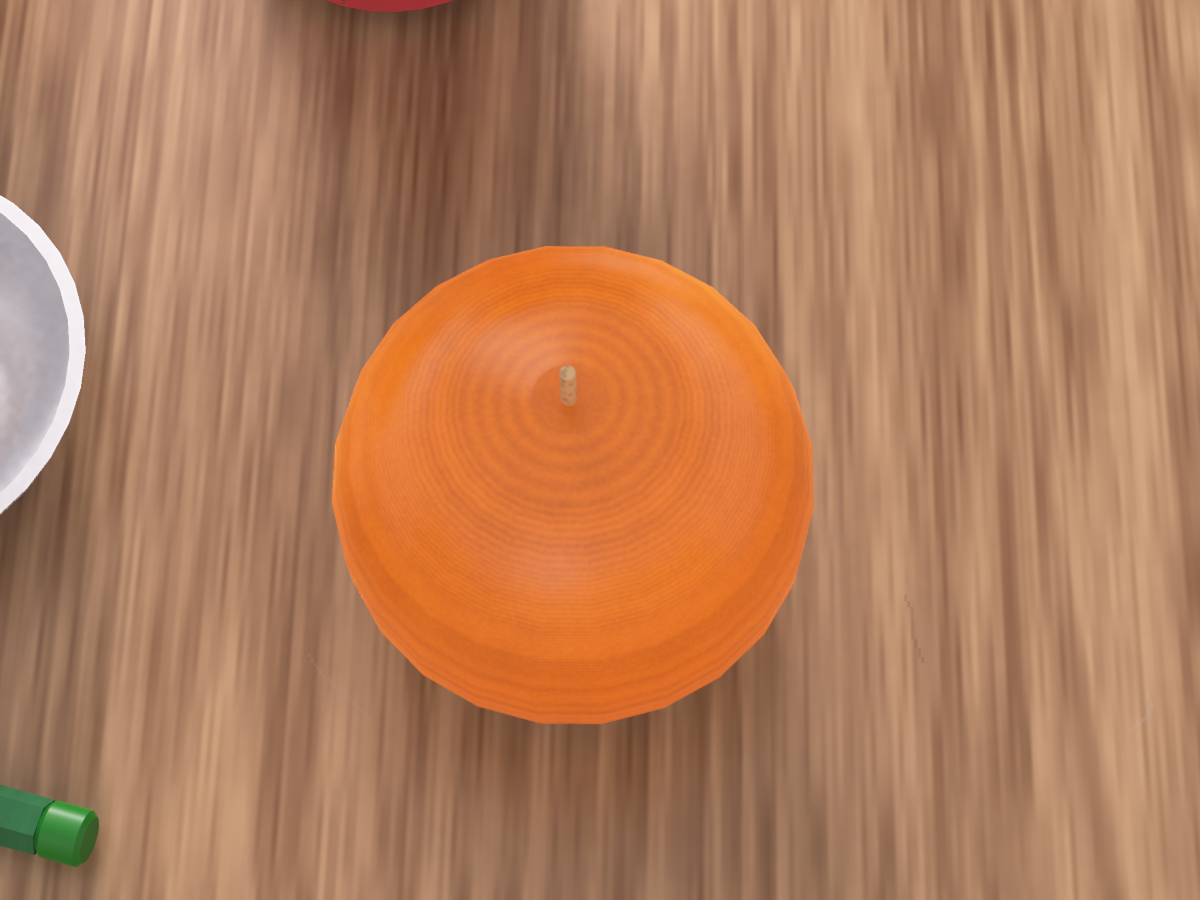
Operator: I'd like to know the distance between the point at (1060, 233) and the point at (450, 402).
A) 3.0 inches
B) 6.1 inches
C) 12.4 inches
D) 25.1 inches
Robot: B
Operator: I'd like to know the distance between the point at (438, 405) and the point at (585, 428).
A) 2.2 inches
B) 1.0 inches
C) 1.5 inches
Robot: B
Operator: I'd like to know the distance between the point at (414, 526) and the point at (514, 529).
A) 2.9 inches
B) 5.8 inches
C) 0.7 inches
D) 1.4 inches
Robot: C
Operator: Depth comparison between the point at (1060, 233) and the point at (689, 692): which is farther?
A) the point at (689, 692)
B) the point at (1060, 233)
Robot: B
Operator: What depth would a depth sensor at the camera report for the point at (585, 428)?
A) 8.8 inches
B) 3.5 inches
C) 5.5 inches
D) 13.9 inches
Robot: D
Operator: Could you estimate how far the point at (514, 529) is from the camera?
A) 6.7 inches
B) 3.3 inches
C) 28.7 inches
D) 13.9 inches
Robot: D
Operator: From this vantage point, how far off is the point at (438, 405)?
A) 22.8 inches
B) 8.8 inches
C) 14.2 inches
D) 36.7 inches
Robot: C
